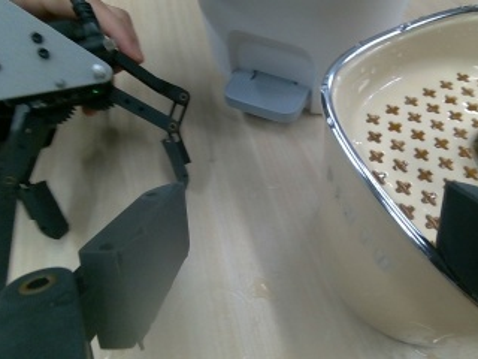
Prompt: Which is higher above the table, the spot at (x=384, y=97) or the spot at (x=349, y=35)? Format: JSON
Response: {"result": "spot at (x=384, y=97)"}

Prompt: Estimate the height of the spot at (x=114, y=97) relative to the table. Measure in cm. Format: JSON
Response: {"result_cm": 6.6}

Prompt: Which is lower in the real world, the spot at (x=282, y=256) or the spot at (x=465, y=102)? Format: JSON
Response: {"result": "spot at (x=282, y=256)"}

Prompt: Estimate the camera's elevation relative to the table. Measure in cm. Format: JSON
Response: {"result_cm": 22.2}

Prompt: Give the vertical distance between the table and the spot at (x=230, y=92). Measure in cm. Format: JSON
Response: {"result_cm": 2.9}

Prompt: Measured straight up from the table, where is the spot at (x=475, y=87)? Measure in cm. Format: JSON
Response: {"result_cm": 10.3}

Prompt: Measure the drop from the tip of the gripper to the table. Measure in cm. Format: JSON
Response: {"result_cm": 12.3}

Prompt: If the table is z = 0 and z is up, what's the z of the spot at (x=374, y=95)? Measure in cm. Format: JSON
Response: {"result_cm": 10.6}

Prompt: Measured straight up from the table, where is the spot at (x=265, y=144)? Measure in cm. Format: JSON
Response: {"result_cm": 0.0}

